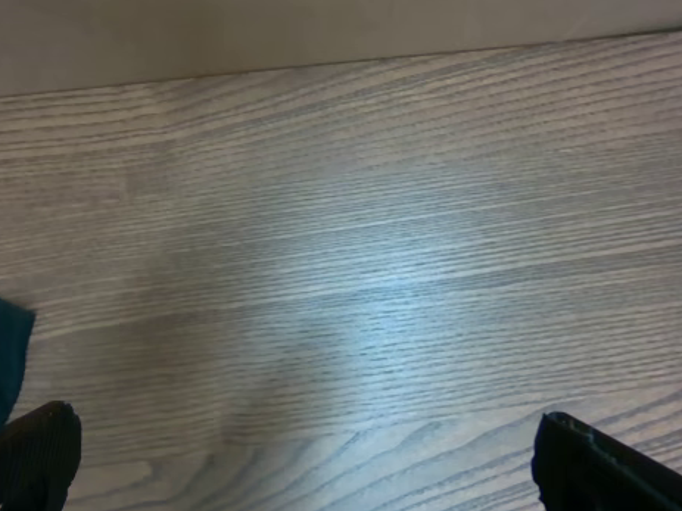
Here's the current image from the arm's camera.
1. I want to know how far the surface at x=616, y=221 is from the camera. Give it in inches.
13.7 in
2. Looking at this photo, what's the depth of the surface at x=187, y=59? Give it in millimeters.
307 mm
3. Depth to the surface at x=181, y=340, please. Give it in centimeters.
30.4 cm
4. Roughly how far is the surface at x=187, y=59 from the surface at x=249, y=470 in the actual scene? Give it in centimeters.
26.7 cm
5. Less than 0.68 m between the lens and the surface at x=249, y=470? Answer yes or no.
yes
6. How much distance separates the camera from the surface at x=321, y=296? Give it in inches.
12.5 in
